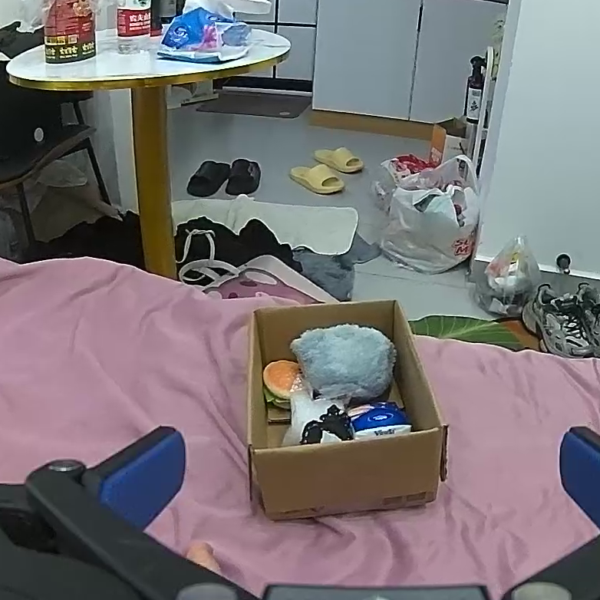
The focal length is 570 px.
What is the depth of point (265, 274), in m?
1.433
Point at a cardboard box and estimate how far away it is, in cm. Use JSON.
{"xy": [371, 474], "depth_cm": 44.5}
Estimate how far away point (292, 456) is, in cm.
42.0
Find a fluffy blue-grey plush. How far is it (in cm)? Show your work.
Position in the image: (345, 360)
Opposite edges: (296, 356), (394, 366)
Span in pixels = sqrt((394 - 296)^2 + (366 - 356)^2) = 99 px
Real span: about 9.6 cm
Distance = focal length * real span / span in pixels = 570 * 9.6 / 99 = 55.3 cm
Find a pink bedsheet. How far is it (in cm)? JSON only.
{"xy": [0, 370], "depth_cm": 56.7}
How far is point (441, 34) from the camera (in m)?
2.424
